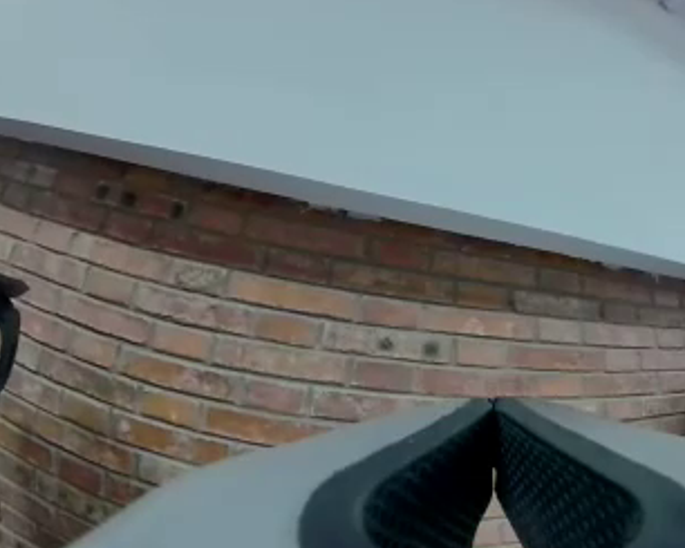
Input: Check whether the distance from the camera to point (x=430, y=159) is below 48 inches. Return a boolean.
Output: true
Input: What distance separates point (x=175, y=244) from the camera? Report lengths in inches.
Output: 27.1
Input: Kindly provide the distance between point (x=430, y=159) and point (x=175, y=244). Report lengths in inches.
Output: 20.1
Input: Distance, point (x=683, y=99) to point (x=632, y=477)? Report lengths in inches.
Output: 52.2
